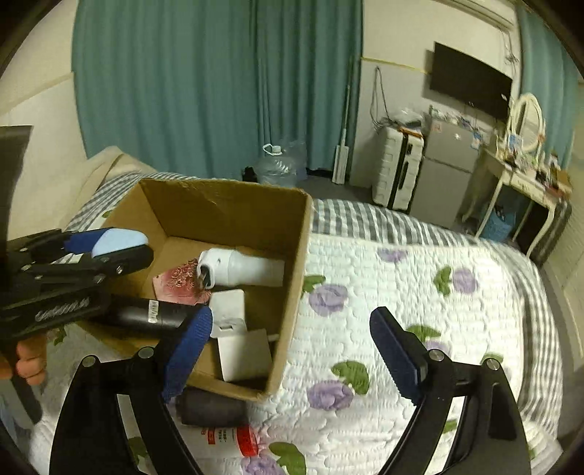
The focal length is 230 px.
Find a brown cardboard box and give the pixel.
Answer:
[292, 278]

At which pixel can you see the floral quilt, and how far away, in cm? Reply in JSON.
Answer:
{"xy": [420, 292], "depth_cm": 25.0}

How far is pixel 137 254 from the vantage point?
0.446 feet

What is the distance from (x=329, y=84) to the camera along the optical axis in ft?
5.01

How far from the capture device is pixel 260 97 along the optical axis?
1.71 m

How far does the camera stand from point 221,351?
0.19 m

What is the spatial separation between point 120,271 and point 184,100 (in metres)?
1.38

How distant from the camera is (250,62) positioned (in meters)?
1.45

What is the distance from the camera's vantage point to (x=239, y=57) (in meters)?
1.29

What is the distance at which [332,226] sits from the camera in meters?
0.33

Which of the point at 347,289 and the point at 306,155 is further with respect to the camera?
the point at 306,155

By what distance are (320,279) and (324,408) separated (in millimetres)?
155

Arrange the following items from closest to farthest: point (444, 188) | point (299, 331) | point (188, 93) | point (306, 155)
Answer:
point (299, 331) → point (188, 93) → point (444, 188) → point (306, 155)

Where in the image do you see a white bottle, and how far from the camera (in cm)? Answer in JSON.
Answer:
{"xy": [241, 272], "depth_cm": 23.9}

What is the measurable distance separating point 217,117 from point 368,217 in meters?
1.51

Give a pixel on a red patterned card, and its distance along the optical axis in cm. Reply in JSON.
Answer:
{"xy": [179, 283], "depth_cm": 25.0}

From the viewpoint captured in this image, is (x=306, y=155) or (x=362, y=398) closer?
(x=362, y=398)

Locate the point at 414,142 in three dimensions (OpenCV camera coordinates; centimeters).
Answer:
(78.0, -66.0, 118.4)

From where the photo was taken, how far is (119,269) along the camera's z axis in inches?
4.59

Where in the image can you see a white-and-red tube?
(226,437)

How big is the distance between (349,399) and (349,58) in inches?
81.13

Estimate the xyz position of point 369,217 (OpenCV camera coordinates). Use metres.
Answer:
(0.124, -0.045, 0.347)

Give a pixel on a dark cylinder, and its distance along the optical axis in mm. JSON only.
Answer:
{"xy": [212, 407], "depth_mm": 159}
